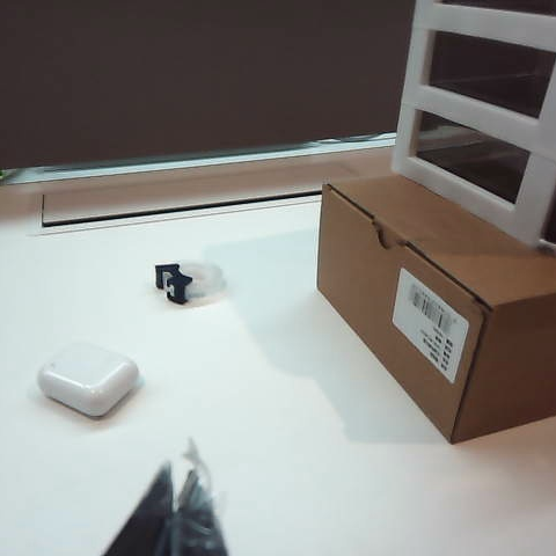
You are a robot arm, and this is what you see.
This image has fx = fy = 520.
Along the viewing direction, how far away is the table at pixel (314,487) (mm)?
I'd say 267 mm.
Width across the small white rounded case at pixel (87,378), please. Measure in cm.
Around 5.3 cm across.
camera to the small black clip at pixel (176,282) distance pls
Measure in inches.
Around 16.0 in.
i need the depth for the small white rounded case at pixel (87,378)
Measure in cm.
Roughly 31.1 cm from the viewpoint.
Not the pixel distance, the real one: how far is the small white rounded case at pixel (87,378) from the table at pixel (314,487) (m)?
Looks like 0.142 m.
